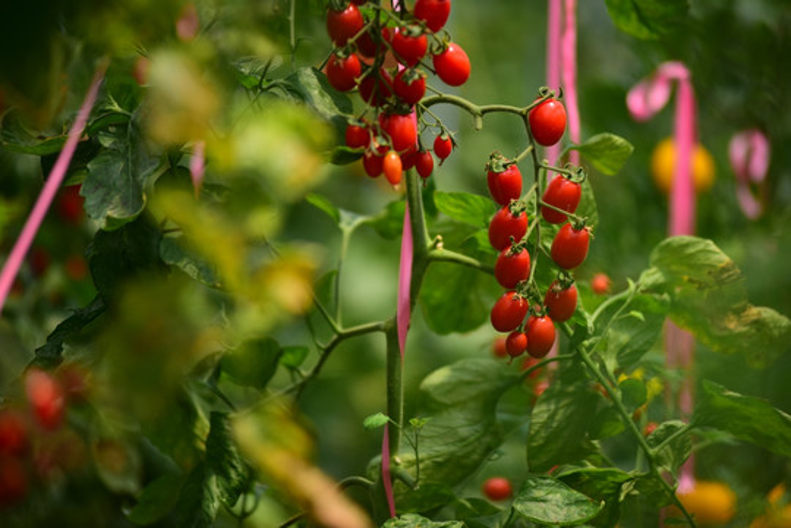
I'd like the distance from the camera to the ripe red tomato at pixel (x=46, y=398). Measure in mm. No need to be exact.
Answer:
903 millimetres
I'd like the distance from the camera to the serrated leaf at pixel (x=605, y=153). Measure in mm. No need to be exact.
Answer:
1042 millimetres
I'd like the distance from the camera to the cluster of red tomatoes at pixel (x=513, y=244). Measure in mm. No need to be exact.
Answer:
962 millimetres
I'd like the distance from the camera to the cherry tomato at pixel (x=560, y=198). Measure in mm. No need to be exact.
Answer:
983 millimetres
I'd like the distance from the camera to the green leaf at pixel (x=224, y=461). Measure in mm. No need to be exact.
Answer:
1029 millimetres
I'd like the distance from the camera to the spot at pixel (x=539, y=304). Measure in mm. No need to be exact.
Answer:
987 millimetres
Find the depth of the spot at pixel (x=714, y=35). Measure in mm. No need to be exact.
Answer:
1538 millimetres
